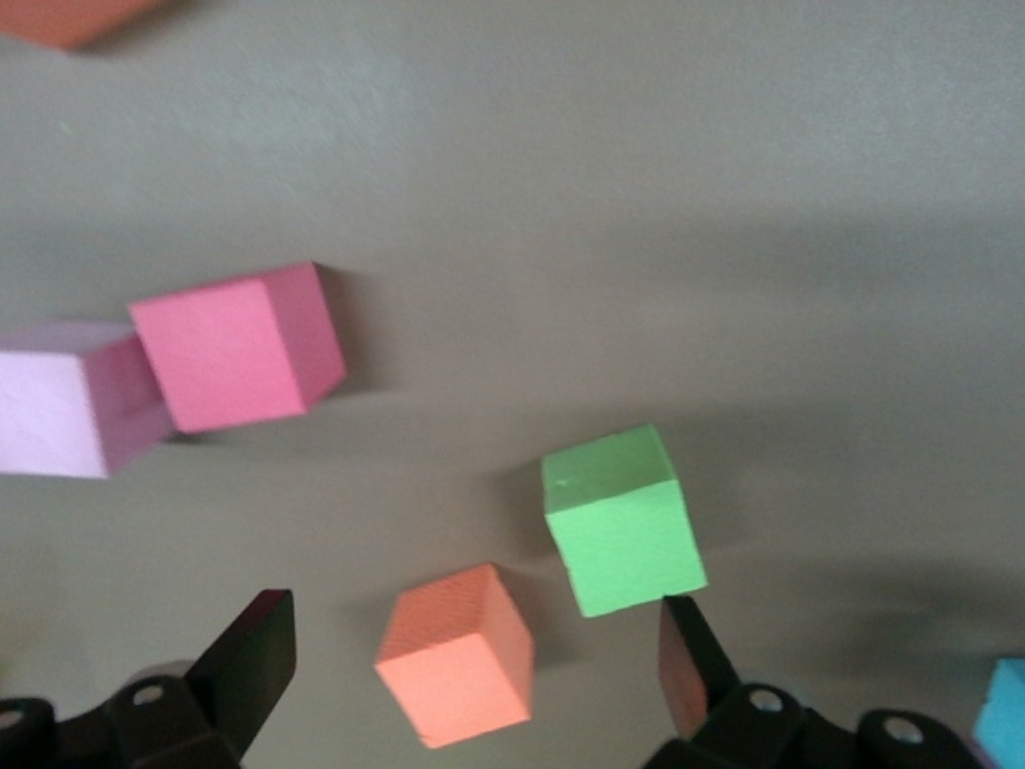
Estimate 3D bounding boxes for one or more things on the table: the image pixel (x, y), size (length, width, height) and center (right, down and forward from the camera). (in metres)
- pink cube: [250, 348], [0.063, 0.061, 0.059], [-0.120, -0.021, 0.290] m
- orange cube: [455, 654], [0.065, 0.064, 0.059], [-0.027, 0.145, 0.342] m

